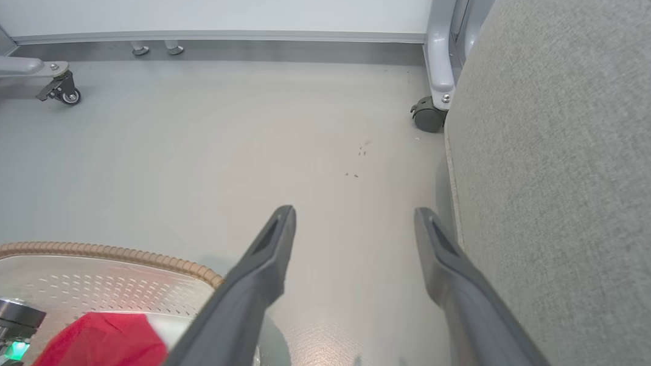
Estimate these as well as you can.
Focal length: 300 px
distance camera to point <401, 168>: 19.1 inches
the caster wheel at <428, 117> z-depth: 20.0 inches
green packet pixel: not in the image
point <277, 104> range from camera: 23.6 inches
